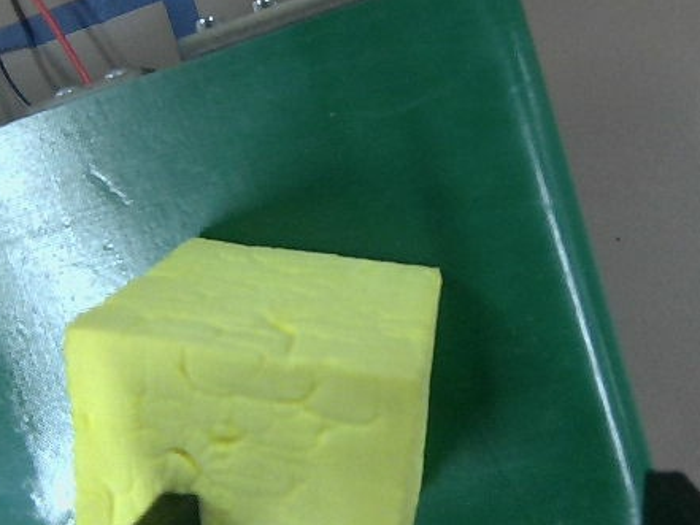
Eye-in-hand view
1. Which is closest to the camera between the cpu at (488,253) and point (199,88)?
The camera can't see the cpu from here.
2. What is the distance between the camera and point (107,103), in mm?
Maybe 171 mm.
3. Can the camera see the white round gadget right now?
No.
4. I want to know how far the block at (253,424) is from the camera. I need it in mm.
Maybe 130 mm.
5. Tell me the distance between the camera and point (211,387). I need it in mm.
About 130 mm from the camera.
